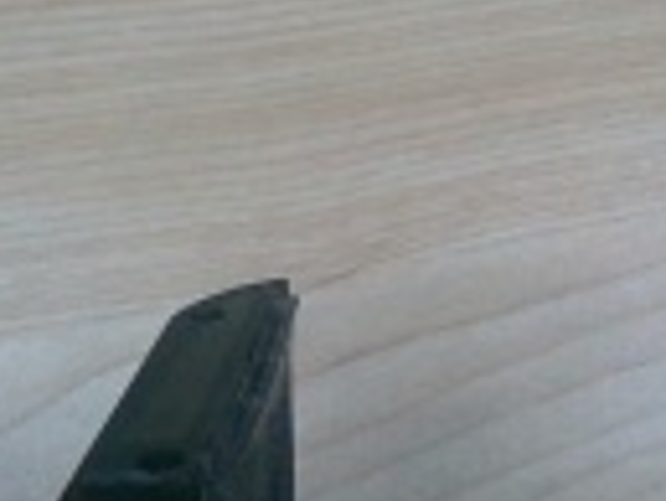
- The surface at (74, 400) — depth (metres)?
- 0.158 m
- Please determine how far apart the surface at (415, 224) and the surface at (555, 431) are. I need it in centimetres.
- 4.0 cm
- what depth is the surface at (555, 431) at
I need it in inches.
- 6.2 in
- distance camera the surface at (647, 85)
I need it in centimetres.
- 19.4 cm
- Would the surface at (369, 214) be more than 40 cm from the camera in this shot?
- No
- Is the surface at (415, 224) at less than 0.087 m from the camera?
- No
